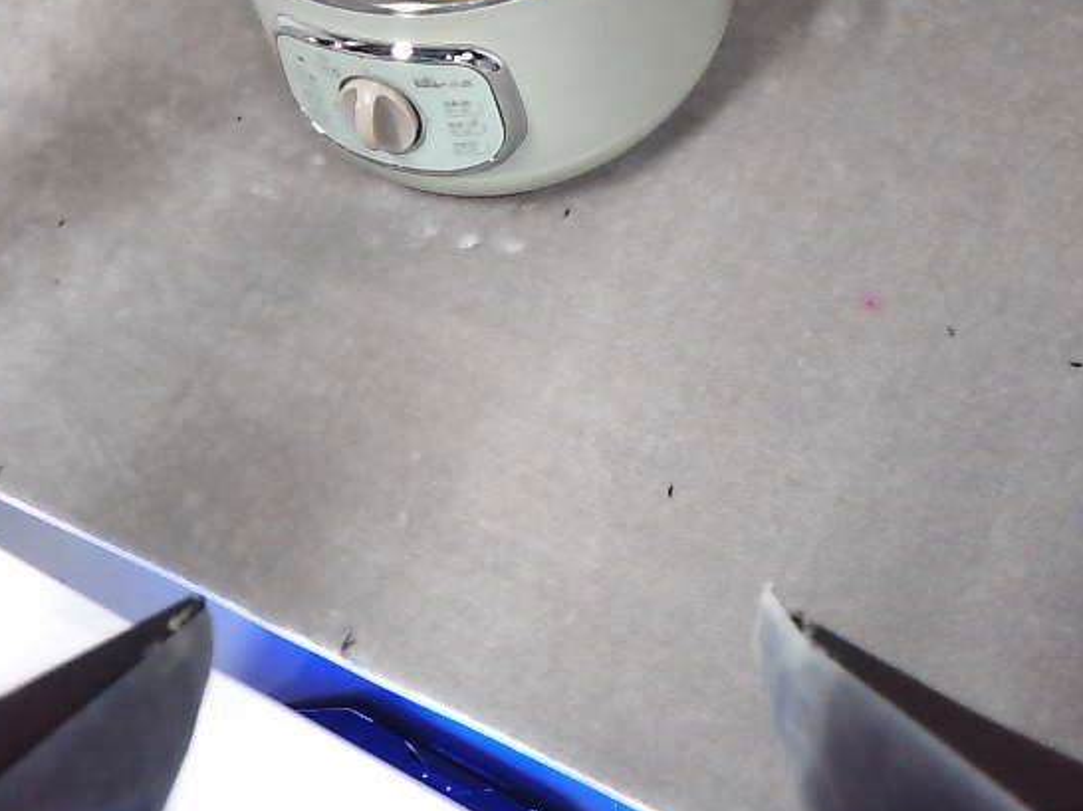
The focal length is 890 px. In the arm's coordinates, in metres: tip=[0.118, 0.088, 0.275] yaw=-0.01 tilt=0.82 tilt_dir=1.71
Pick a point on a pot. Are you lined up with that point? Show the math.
Pot: at (504, 64)
Spot straight below the gripper: (600, 797)
Gap right in the picture ≈ -0.023 m
Gap up in the picture ≈ 0.280 m
Picture right, in the arm's axes = (cos(yaw), sin(yaw)) = (cos(-0.01), sin(-0.01)) = (1.000, -0.010)
Picture up, in the arm's axes = (-sin(yaw), cos(yaw)) = (0.010, 1.000)
Move = gap right × picture right + gap up × picture up = -0.023 × (1.000, -0.010) + 0.280 × (0.010, 1.000) = (-0.020, 0.280) m
Target = tip + move = (0.118, 0.088) + (-0.020, 0.280) = (0.098, 0.368) m
Distance to move = √((-0.020)² + 0.280²) = 0.281 m
Lined up (within 0.02 m)? 0.281 ≥ 0.02, so no
